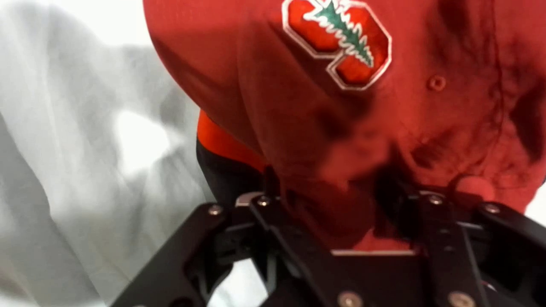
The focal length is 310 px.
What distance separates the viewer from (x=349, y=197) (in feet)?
0.470

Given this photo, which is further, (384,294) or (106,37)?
(106,37)

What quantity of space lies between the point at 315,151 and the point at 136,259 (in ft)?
0.656

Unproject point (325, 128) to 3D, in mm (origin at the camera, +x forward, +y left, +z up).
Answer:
(136, -22, 11)

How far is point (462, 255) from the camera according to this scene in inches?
3.39

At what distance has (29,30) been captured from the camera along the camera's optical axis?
8.93 inches

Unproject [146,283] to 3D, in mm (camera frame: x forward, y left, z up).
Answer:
(83, 34, -34)

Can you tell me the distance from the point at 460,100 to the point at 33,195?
0.292 metres

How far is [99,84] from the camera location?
0.773ft

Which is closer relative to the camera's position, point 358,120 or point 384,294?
point 384,294

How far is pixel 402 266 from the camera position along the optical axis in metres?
0.091

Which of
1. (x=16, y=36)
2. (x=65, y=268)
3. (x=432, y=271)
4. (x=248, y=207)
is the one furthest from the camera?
(x=65, y=268)

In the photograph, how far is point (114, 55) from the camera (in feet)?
0.768

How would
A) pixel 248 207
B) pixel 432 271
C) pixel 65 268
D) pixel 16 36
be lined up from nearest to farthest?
pixel 432 271 → pixel 248 207 → pixel 16 36 → pixel 65 268

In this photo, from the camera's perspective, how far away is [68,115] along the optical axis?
9.31 inches

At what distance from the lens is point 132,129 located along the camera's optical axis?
9.56 inches

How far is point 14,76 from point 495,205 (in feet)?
1.003

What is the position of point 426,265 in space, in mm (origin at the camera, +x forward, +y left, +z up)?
(88, -43, -31)

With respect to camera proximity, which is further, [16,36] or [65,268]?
[65,268]

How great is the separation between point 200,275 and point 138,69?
0.626 ft

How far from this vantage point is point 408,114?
0.436 feet

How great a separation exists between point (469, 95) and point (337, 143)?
2.21 inches

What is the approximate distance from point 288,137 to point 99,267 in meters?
0.217
